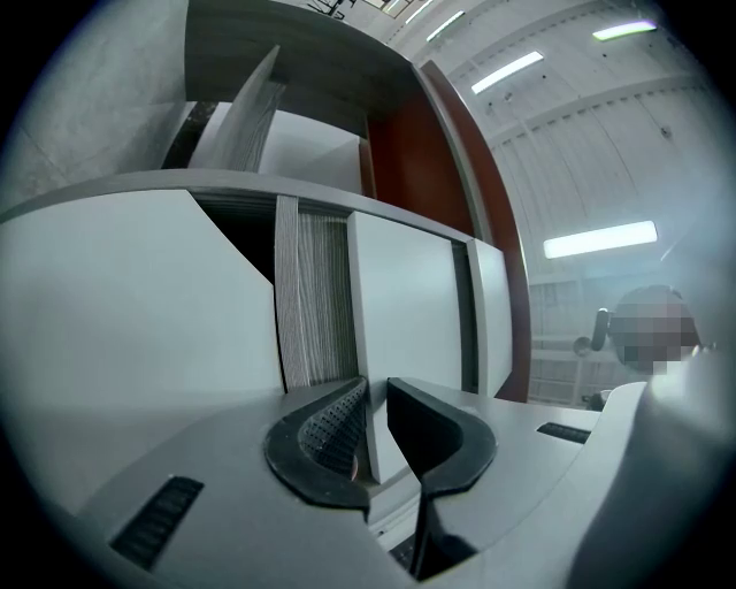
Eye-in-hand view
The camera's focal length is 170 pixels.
Give me the range from the camera to the drawer at [403, 312]. Measure in m. Format: JSON
Answer:
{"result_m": 0.122}
what is distance of the point at [245, 303] to the camera
Measure in m. Format: JSON
Answer:
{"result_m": 0.064}
Distance from the drawer at [403, 312] to the point at [305, 327] in m? Format: JSON
Answer:
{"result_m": 0.067}
The point at [418, 244] and the point at [355, 391]: which one is nearer to the camera? Format: JSON
Answer:
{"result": "point at [355, 391]"}
